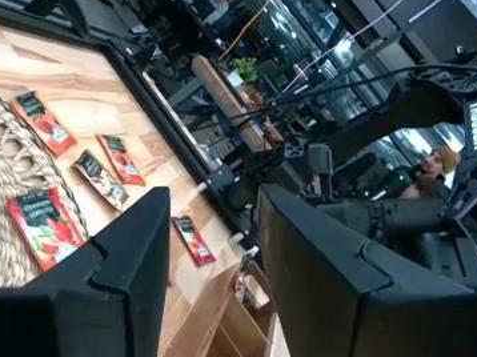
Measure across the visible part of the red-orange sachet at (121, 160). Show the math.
True size ≈ 7.8 cm
Endpoints: (108, 134), (134, 184)
Apparent size = √((134 − 108)² + (184 − 134)²) = 56 px
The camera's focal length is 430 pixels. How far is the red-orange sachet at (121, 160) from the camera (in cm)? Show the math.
Distance = focal length × true size ÷ apparent size = 430 × 7.8 ÷ 56 = 59.9 cm
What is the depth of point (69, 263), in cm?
6.7
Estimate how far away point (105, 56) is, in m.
0.806
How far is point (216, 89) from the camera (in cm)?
202.4
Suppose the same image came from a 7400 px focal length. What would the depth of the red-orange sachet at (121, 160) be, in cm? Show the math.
Distance = focal length × true size ÷ apparent size = 7400 × 7.8 ÷ 56 = 1030.7 cm
